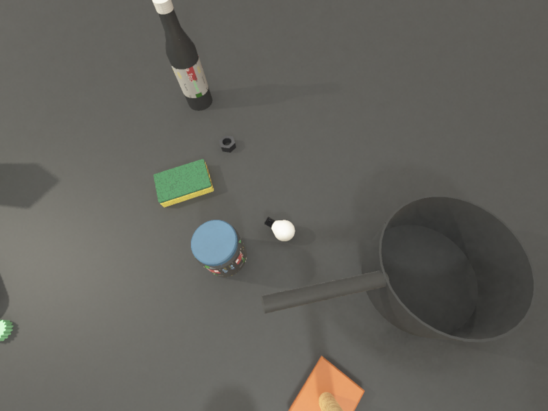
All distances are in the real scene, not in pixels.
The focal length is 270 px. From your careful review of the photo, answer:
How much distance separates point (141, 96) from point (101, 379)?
0.615 metres

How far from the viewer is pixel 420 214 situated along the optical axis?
1.550ft

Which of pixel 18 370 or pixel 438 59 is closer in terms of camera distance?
pixel 18 370

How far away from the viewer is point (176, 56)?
1.760ft

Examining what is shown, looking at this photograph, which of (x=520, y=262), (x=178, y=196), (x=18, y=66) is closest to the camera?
(x=520, y=262)

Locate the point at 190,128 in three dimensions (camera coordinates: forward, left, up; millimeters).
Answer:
(643, 195, 181)

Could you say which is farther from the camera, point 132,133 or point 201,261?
point 132,133

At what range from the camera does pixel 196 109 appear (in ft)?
2.169

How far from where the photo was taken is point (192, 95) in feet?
2.041

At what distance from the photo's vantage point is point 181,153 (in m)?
0.614

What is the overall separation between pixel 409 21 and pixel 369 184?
21.55 inches

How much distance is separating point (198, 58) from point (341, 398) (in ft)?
2.167

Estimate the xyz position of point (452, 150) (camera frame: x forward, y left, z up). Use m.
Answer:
(0.582, -0.379, 0.117)

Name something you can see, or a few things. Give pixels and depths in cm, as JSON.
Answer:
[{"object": "bulb", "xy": [281, 229], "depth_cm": 48.7}, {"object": "jar", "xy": [218, 248], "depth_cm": 41.7}, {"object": "nut", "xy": [227, 140], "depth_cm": 61.3}, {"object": "sponge", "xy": [183, 183], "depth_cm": 55.2}]

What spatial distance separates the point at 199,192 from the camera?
1.814 feet

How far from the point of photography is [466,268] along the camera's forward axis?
47.5 cm

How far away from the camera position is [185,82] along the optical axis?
59.0 cm

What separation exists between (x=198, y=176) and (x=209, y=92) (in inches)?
8.98
